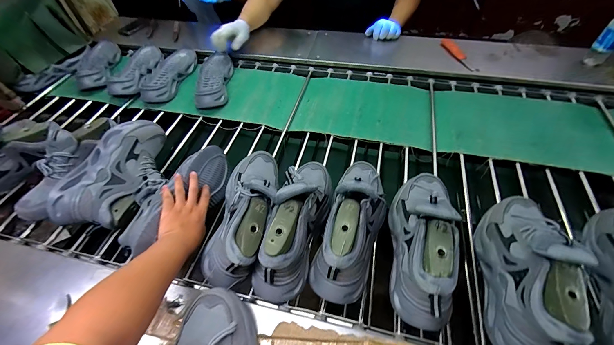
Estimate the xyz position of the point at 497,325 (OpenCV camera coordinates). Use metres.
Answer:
(0.321, 0.258, 0.463)

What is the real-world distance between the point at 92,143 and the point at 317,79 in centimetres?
68.5

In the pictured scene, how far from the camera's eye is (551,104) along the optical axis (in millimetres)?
844

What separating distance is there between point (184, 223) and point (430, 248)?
1.428 feet

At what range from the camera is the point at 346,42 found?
44.20 inches

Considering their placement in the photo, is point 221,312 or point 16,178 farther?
point 16,178

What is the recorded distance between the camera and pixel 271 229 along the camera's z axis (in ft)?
1.531

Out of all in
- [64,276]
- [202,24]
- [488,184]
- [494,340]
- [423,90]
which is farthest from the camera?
[202,24]

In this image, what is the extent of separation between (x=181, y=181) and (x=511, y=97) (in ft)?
3.249

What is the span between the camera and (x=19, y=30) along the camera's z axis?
0.907 meters

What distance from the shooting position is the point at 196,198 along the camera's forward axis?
0.564 meters

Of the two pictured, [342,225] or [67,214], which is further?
[67,214]

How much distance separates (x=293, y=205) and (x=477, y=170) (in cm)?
54.4

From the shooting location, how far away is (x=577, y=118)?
2.653 feet

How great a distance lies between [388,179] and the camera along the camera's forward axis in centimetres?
108.2

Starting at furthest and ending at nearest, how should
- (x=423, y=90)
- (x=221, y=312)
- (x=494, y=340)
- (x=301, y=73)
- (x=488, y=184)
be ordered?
1. (x=301, y=73)
2. (x=423, y=90)
3. (x=488, y=184)
4. (x=494, y=340)
5. (x=221, y=312)

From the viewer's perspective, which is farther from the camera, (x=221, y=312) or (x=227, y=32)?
(x=227, y=32)

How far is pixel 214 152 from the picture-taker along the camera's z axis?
65.7 centimetres

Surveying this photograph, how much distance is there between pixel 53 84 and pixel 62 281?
0.817 meters

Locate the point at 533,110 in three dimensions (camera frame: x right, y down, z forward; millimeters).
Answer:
(685, -188, 833)

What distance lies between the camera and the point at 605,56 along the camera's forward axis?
87.3 cm

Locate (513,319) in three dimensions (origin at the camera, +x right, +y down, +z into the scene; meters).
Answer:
(0.334, 0.238, 0.444)

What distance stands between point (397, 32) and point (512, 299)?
939mm
